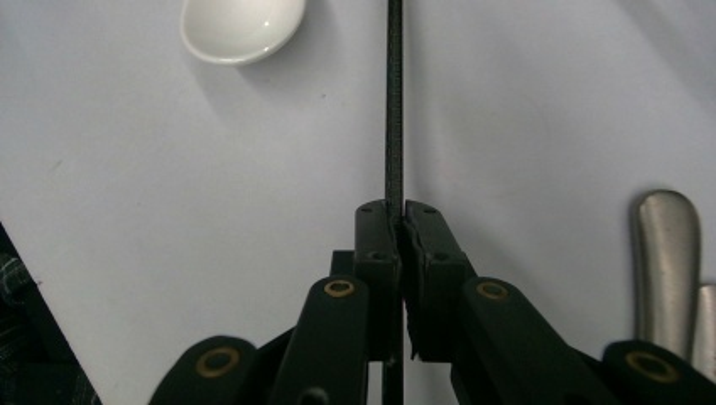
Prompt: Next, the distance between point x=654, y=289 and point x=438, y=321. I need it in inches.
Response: 3.4

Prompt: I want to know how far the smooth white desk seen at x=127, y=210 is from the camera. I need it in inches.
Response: 5.4

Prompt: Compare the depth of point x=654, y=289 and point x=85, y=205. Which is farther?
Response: point x=85, y=205

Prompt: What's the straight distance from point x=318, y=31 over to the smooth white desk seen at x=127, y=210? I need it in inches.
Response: 3.8

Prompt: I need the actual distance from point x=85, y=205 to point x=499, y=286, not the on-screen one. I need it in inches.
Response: 5.9

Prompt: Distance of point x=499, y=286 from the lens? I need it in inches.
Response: 2.8

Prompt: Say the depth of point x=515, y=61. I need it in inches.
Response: 4.9

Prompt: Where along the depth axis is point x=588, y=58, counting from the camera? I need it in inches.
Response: 4.8

